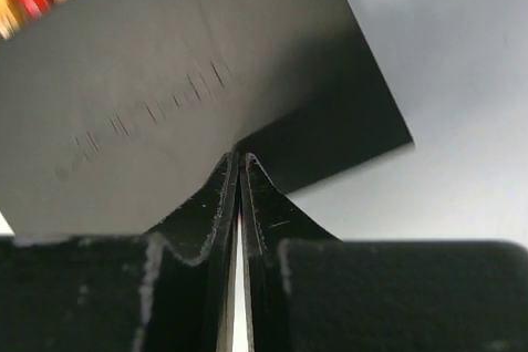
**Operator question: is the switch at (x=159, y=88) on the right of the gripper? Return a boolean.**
false

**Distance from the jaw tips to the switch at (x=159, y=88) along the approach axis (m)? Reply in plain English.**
The approach-axis offset between the TCP and the switch at (x=159, y=88) is 0.017 m.

